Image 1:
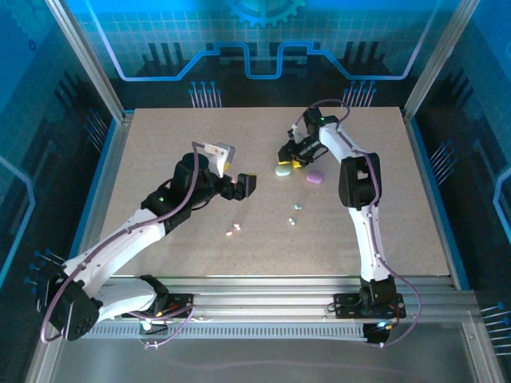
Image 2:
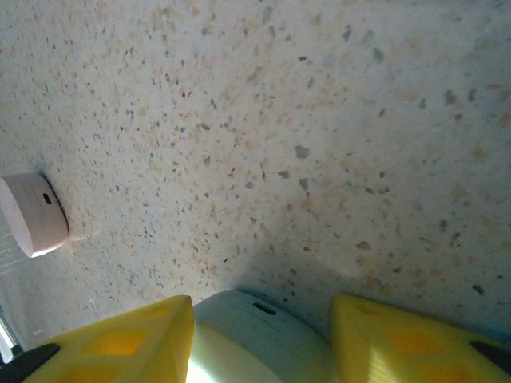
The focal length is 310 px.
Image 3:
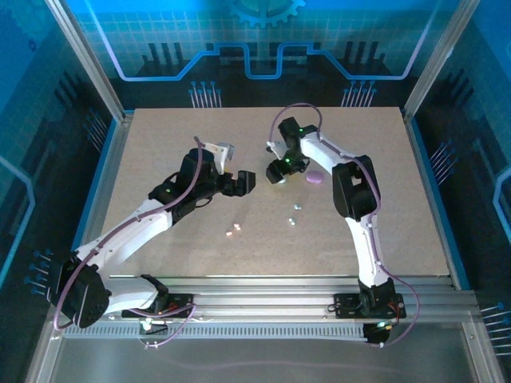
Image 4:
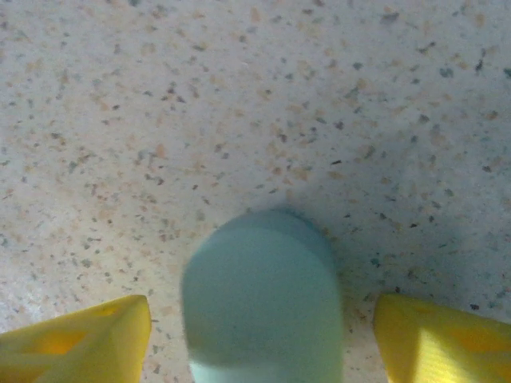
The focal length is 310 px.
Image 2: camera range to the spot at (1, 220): 0.358 m
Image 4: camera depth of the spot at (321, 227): 0.092 m
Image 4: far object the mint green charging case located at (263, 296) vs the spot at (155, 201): the spot at (155, 201)
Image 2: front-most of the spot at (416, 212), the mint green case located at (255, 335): the spot at (416, 212)
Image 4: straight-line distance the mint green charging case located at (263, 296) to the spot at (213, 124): 0.051 m
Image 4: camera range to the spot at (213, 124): 0.093 m
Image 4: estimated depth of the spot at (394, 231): 0.088 m
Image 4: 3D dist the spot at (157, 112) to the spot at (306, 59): 0.047 m
